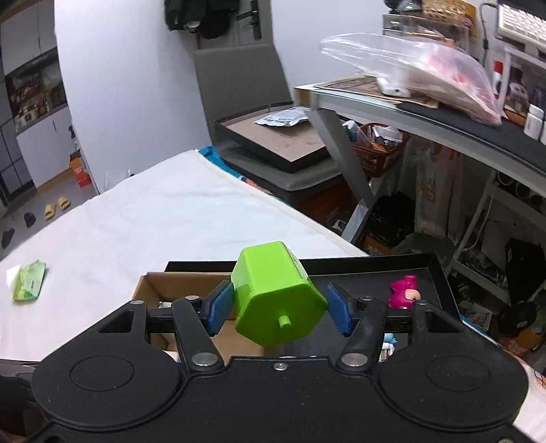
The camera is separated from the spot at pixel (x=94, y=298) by three hundred thirty-one millimetres.
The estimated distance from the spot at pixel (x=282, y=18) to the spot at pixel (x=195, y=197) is eight hundred twenty-two millimetres.
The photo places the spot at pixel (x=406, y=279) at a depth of three hundred three millimetres.
